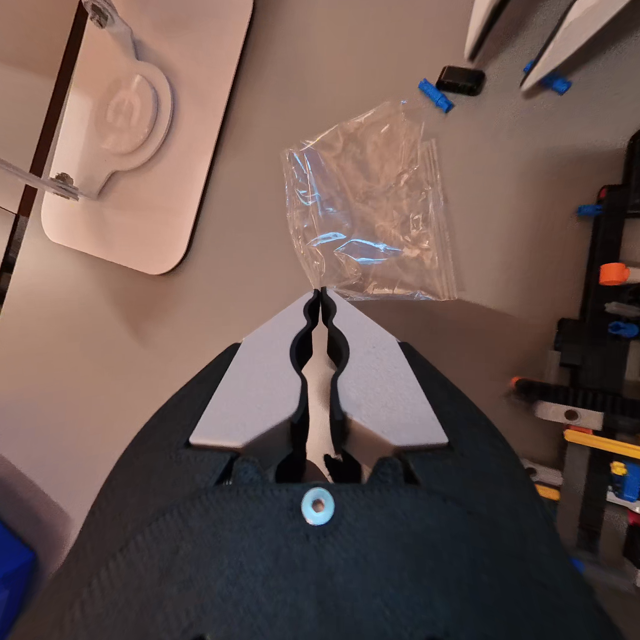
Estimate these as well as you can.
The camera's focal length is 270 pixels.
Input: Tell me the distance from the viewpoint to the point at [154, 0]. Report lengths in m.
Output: Approx. 0.214 m
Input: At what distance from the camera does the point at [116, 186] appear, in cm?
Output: Approx. 22.0 cm
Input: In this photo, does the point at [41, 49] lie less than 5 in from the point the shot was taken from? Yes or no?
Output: No
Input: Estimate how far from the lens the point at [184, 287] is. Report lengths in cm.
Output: Approx. 20.1 cm
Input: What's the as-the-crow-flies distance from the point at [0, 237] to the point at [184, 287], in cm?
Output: Approx. 23.3 cm
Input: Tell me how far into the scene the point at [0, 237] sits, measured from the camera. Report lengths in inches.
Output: Approx. 10.5 in
